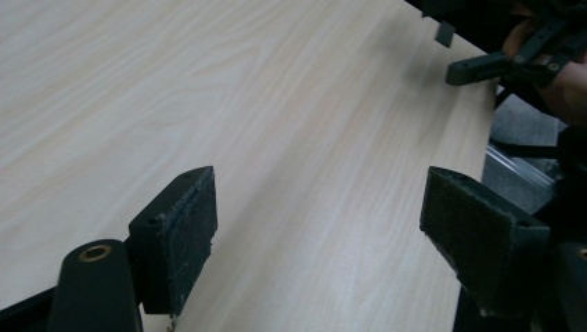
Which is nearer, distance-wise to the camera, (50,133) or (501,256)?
(501,256)

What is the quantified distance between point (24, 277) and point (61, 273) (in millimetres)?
132

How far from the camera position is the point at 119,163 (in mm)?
189

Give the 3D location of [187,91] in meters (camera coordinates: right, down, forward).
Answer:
(-0.080, -0.056, 0.229)

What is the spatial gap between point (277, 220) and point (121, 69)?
16.1 centimetres

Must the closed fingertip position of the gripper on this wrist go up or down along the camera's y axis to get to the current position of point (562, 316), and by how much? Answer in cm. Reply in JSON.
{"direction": "down", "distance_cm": 2.4}

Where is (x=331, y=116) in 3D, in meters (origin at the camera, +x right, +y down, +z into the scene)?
(0.034, -0.042, 0.259)

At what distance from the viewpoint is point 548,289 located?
63mm

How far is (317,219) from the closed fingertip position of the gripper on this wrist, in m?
0.10

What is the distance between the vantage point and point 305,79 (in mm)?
272

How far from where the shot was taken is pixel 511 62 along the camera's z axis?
0.756 feet

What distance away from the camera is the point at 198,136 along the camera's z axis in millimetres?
214

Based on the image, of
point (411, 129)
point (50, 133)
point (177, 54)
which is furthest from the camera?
point (411, 129)

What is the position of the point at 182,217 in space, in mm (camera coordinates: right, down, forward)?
(-27, 13, 74)

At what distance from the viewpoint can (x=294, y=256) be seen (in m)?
0.19

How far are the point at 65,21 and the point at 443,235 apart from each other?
290 mm

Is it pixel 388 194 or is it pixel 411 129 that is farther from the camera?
pixel 411 129

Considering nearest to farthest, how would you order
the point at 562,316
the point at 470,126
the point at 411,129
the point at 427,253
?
the point at 562,316 → the point at 427,253 → the point at 411,129 → the point at 470,126

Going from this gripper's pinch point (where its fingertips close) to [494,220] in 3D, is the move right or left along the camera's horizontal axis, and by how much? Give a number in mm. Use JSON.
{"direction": "right", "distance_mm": 37}

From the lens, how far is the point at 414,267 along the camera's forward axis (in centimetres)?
21.3

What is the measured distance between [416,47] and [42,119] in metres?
0.36

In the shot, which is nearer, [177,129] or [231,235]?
[231,235]

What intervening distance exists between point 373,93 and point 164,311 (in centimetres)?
26.6

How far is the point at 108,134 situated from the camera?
0.643ft

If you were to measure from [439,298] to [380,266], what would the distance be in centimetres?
4.8

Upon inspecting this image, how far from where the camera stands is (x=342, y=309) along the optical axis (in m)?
0.18

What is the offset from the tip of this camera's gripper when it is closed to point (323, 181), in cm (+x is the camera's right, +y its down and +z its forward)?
(1.3, 0.6, 11.3)
